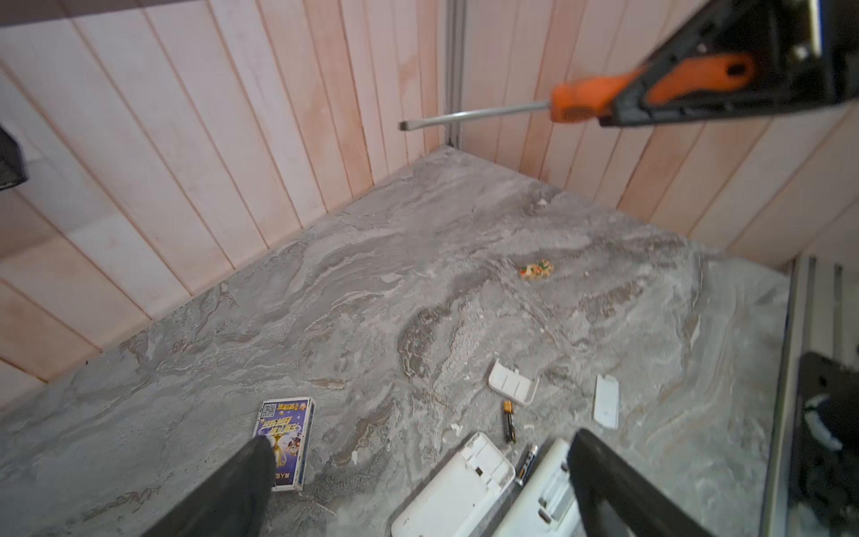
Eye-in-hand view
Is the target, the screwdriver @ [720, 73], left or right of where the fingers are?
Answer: right
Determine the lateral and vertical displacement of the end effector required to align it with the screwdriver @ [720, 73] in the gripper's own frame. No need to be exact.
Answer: 15 cm to the right; 11 cm up
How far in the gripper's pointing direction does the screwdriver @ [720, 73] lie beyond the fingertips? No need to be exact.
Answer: 11 cm
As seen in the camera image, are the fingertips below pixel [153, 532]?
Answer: no
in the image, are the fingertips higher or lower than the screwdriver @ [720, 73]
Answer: lower
